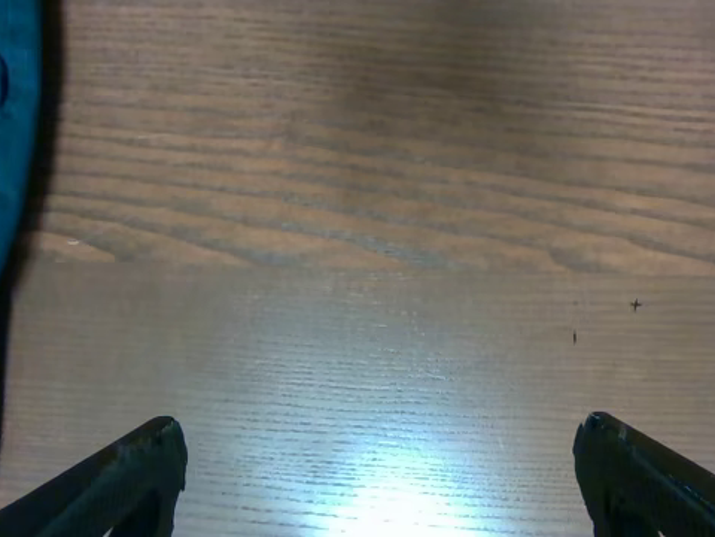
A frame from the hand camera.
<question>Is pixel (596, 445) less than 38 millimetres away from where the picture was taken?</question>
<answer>no</answer>
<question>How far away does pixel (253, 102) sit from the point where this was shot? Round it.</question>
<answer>approximately 27 centimetres</answer>
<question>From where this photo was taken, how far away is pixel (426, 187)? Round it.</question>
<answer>approximately 26 centimetres</answer>
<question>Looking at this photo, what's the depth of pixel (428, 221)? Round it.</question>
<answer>approximately 26 centimetres</answer>
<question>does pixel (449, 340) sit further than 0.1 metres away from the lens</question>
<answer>yes</answer>
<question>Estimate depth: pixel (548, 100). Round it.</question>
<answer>approximately 26 centimetres</answer>
